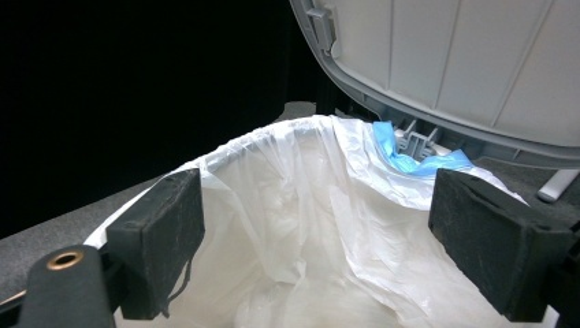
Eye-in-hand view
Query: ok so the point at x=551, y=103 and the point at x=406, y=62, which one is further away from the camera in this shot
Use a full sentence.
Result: Between the point at x=406, y=62 and the point at x=551, y=103, the one that lies farther from the camera is the point at x=406, y=62.
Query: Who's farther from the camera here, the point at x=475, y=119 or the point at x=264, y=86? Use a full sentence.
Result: Of the point at x=475, y=119 and the point at x=264, y=86, the more distant from the viewpoint is the point at x=264, y=86.
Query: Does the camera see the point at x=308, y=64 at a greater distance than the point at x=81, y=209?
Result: Yes.
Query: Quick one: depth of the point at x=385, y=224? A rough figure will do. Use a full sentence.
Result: Along the camera's viewing axis, the point at x=385, y=224 is 9 in out.
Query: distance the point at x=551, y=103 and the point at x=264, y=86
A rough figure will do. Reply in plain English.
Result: Straight-line distance, the point at x=551, y=103 to the point at x=264, y=86: 57 in.
